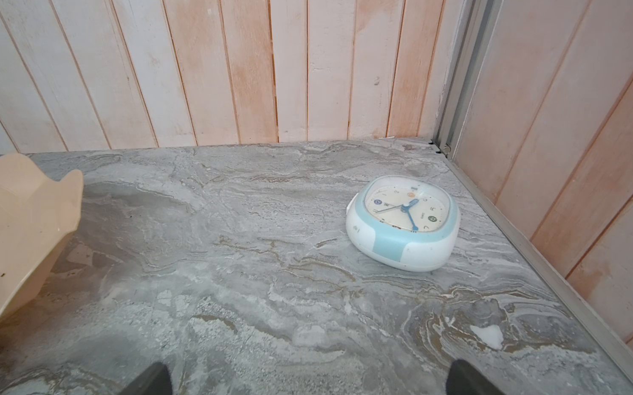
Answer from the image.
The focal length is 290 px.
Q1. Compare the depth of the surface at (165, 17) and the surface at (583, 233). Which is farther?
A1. The surface at (165, 17).

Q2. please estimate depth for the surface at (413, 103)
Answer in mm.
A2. Approx. 483 millimeters.

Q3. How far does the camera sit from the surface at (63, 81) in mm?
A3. Approx. 413 millimeters.

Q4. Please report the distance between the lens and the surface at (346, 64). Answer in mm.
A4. Approx. 444 millimeters.

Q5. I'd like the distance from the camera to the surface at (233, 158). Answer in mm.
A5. Approx. 412 millimeters.

